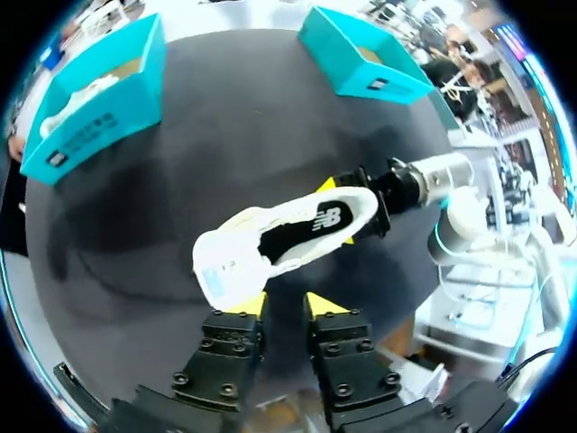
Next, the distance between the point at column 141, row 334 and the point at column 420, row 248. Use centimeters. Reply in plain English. My estimate is 70.8 cm.
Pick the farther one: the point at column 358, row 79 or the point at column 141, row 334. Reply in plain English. The more distant is the point at column 358, row 79.
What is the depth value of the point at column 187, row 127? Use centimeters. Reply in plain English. Roughly 29.6 cm.
